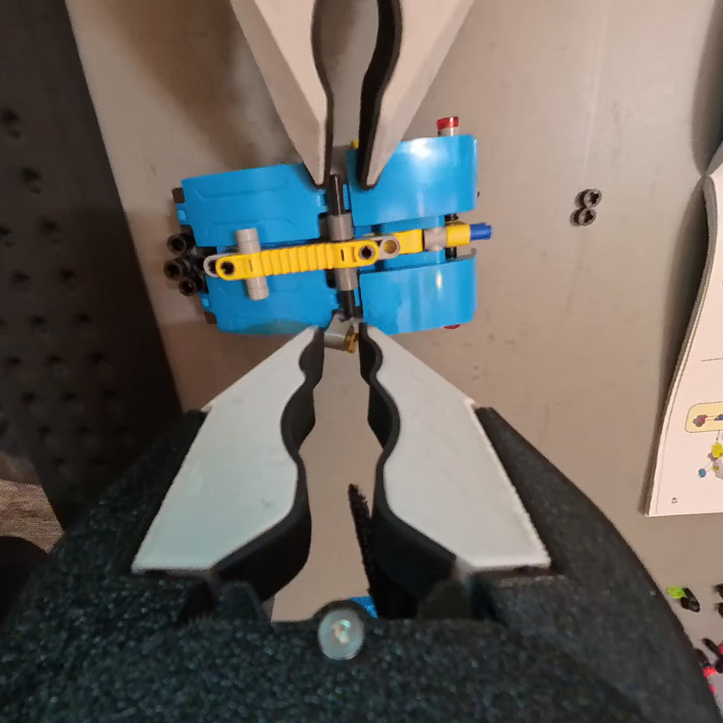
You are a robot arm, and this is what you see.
Compute the depth of the point at (596, 360) in camera coordinates. In centimetres, please. Reply in plain English. Estimated at 21.5 cm.
Which is farther out, the point at (622, 283) or the point at (301, 305)? Reply in plain English. I think the point at (622, 283).
In this image, which is closer: the point at (450, 317) or the point at (121, 210)? Reply in plain English. Closer: the point at (450, 317)
